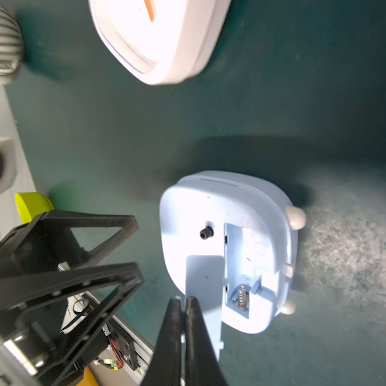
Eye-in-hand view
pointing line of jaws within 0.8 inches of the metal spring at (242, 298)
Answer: no
